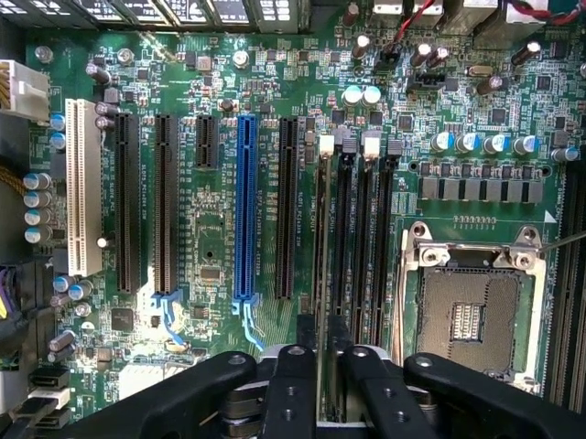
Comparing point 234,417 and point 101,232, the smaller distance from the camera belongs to point 234,417.
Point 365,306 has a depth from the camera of 0.185 metres.
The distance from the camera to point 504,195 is 0.174 metres.
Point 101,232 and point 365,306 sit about 0.141 metres from each other.
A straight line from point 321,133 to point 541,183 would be 0.109 metres long.
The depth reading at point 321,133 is 0.179 metres.
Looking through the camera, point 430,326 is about 0.186 metres away.
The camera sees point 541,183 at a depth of 0.173 metres.
